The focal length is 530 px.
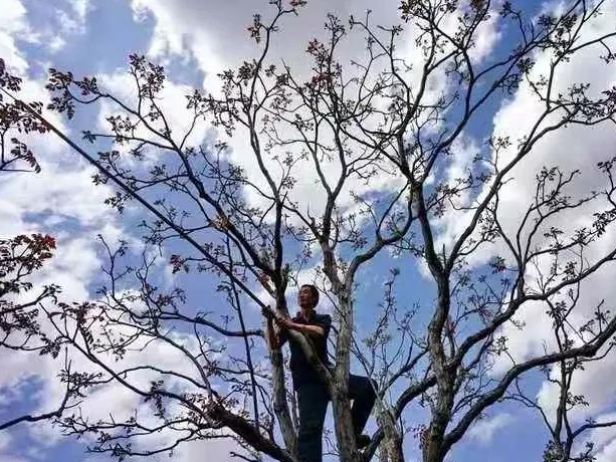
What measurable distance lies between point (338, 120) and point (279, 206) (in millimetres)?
2952

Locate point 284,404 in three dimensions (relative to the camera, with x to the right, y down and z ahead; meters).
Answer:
(-0.21, 1.59, 4.95)

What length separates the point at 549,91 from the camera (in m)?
6.96

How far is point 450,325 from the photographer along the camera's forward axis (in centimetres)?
795

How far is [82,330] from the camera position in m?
4.82

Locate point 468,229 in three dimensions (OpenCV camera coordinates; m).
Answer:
(2.00, -0.02, 6.55)

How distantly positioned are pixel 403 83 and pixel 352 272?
294 cm

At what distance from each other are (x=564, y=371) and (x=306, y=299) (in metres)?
6.71

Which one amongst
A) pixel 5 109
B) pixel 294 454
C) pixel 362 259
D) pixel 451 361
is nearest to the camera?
pixel 5 109

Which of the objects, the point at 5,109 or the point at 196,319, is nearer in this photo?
the point at 5,109

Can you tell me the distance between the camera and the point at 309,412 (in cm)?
481

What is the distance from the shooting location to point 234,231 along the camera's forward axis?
13.0 ft

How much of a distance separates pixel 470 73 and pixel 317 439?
16.7ft

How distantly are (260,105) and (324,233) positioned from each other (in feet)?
5.86

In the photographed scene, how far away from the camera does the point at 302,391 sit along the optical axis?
4941 mm

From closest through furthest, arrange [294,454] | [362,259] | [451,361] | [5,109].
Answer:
[5,109] < [294,454] < [451,361] < [362,259]

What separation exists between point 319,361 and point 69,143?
307cm

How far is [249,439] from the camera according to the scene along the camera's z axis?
134 inches

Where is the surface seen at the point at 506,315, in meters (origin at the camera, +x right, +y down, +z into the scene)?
(2.27, 0.97, 6.00)

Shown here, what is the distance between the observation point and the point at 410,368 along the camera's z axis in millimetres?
8333

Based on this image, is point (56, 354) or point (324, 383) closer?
point (324, 383)

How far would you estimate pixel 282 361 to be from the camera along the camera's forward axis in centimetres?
488
